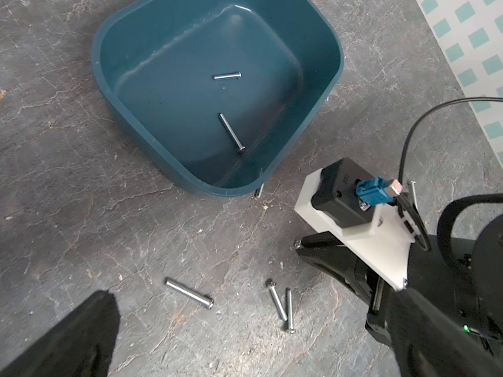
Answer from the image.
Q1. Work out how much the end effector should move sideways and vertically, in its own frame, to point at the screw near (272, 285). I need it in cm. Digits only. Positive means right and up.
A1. (+2.2, -13.6)

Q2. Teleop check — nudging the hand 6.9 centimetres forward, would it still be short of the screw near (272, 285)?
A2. yes

